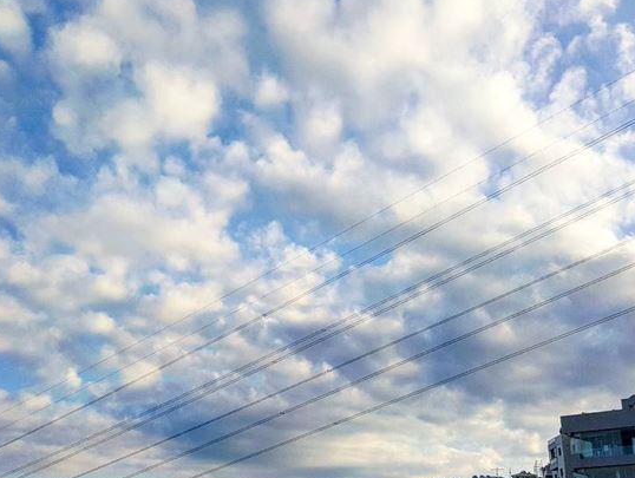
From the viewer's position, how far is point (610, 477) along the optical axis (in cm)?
6479

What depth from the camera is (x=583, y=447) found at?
66.5m

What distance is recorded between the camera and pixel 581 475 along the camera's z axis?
2603 inches

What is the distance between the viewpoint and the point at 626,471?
6431cm

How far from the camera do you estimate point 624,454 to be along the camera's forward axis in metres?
64.5

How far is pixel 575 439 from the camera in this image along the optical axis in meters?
67.3
